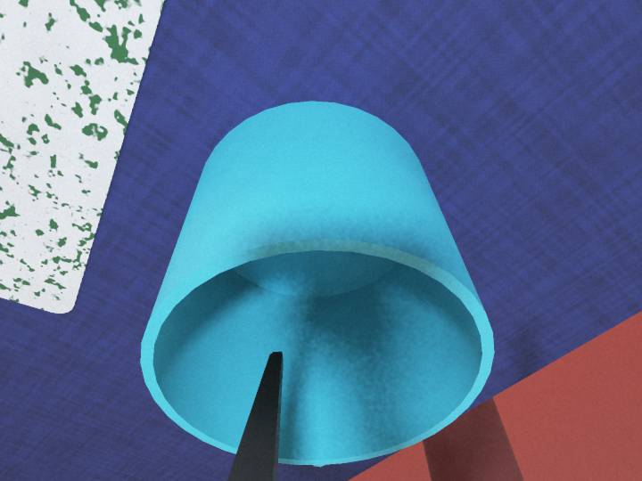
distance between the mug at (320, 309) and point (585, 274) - 0.12m.
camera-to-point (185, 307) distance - 0.15m.
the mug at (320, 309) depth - 0.20m.
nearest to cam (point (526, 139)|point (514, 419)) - Point (526, 139).
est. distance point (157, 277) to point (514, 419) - 2.11m.
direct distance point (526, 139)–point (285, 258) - 0.10m.
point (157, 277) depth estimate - 0.20m.
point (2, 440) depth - 0.27m.
